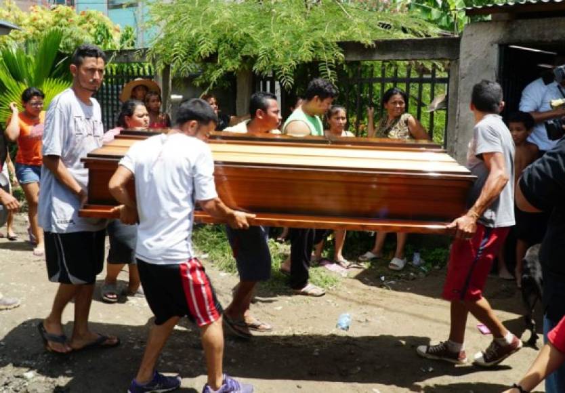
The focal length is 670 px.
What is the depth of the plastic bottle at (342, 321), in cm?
518.0
